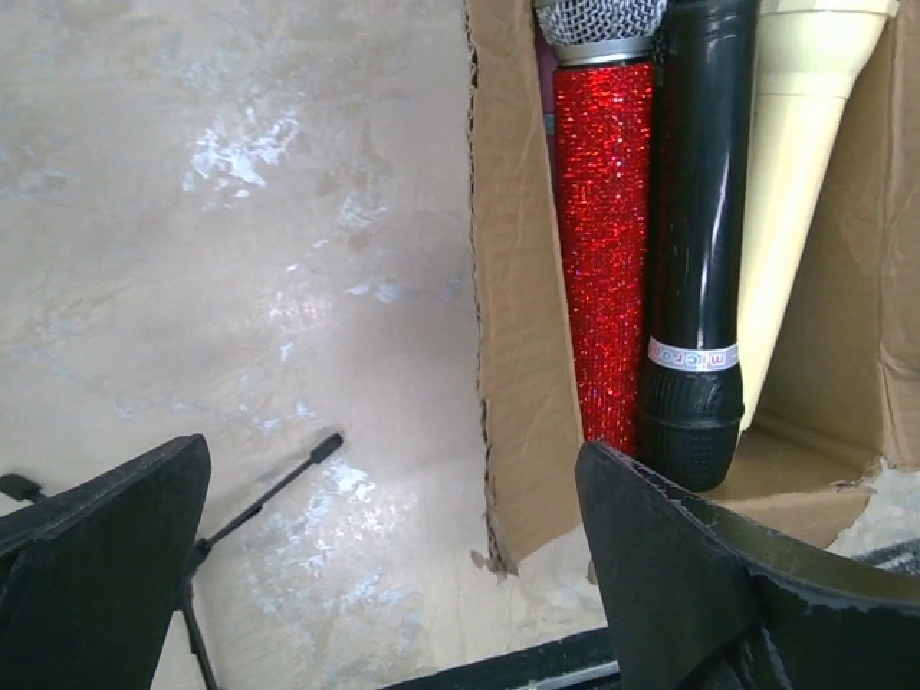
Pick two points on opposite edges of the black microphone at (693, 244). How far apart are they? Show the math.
True size ≈ 3.1 cm
Edge pixels: (654, 243), (739, 246)
Size in pixels = sqrt((739 - 654)^2 + (246 - 243)^2) = 85 px
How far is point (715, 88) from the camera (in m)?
0.23
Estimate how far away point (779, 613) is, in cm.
6.6
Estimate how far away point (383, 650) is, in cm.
41.7
